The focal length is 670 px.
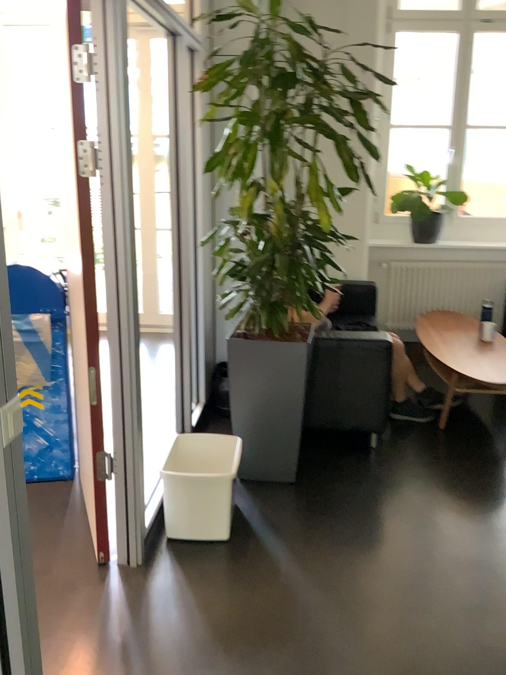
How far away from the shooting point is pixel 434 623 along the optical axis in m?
2.33

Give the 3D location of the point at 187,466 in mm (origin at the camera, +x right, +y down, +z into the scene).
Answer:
(-275, 544, 2822)

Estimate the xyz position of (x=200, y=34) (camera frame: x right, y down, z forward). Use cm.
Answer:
(-28, -163, 358)

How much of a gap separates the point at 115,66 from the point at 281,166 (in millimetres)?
883

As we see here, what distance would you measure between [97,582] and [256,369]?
1.16m

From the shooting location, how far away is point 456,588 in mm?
2525

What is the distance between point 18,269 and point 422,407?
100 inches

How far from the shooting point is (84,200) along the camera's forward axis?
90.6 inches

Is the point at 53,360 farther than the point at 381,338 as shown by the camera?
No

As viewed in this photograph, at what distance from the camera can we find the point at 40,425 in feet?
10.7

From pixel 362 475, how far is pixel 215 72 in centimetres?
206

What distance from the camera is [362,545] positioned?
2813mm

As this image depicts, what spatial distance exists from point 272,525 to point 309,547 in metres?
0.23

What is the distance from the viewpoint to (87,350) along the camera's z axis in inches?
97.5

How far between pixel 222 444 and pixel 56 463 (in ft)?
2.82

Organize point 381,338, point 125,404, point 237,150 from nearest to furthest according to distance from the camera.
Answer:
point 125,404
point 237,150
point 381,338

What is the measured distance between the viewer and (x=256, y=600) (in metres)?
2.45

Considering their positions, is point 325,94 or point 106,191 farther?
point 325,94

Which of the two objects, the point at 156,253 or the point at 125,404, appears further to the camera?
the point at 156,253

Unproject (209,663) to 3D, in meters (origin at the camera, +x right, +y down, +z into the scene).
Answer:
(-0.14, 1.04, 2.14)

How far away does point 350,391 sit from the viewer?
3595mm

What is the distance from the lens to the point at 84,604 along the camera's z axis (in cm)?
242

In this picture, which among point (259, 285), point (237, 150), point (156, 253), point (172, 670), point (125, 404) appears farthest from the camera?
point (156, 253)
